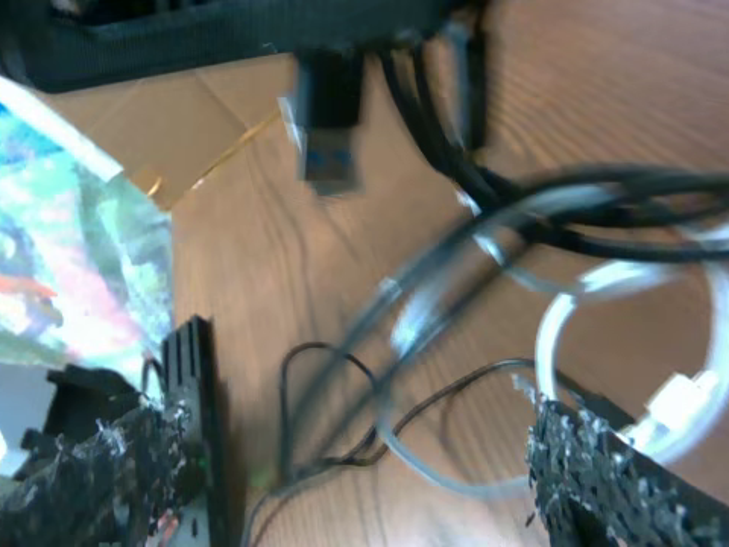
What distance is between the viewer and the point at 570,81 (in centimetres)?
48.2

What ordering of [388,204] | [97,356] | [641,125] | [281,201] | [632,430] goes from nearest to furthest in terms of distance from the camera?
[632,430]
[641,125]
[388,204]
[281,201]
[97,356]

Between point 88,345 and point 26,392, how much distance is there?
76.4 centimetres

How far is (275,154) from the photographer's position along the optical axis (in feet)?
2.47

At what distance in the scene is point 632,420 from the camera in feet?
0.96

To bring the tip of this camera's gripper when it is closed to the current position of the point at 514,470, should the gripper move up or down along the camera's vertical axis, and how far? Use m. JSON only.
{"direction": "down", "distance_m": 0.089}

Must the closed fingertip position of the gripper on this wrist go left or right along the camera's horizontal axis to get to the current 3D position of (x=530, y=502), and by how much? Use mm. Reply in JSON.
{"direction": "right", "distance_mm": 104}

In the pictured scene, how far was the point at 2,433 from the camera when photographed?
30.6 centimetres

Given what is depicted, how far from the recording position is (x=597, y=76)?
464 millimetres

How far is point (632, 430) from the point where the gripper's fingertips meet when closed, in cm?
25.9

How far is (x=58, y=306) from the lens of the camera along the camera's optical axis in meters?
0.93

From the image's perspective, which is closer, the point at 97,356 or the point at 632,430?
the point at 632,430

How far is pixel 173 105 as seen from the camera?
78.1 cm

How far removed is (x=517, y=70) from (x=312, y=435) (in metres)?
0.43

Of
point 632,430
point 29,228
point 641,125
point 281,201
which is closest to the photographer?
point 632,430

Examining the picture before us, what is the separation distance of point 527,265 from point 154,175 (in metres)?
0.68

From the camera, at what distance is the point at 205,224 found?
2.475ft

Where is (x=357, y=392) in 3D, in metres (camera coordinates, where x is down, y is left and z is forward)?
(0.100, 0.006, 0.414)

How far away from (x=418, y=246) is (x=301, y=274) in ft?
0.48

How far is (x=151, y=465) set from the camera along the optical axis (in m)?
0.09

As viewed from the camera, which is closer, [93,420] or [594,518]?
[594,518]

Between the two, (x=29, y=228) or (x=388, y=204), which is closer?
(x=388, y=204)

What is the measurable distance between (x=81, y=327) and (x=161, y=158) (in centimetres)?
41.1

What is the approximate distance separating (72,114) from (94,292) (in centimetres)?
35.8

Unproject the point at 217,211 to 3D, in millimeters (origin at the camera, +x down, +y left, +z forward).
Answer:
(-96, 228, 754)

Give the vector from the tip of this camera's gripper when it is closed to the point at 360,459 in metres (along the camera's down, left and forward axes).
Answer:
(0.108, -0.002, 0.282)

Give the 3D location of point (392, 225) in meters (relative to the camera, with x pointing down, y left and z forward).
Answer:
(-0.049, -0.028, 0.508)
